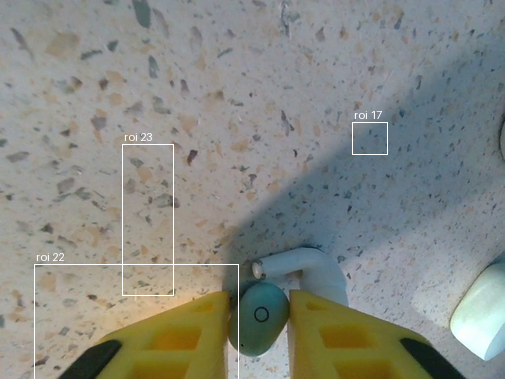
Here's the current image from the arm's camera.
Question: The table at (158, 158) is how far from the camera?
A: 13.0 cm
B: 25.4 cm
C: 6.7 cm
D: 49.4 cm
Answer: C

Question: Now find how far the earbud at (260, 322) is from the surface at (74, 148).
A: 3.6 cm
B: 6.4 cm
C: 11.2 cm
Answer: B

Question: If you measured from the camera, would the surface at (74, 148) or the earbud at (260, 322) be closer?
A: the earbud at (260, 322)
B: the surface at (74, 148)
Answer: B

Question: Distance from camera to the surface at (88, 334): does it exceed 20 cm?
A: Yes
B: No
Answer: B

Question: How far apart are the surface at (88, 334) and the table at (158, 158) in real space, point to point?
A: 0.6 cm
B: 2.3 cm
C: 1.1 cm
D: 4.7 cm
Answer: D

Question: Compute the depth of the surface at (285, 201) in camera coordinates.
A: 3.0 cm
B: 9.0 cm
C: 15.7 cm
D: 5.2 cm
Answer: B

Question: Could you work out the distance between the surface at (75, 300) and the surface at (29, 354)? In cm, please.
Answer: 1.6 cm.

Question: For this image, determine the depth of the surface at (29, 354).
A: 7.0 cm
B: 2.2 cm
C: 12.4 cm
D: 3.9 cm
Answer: A

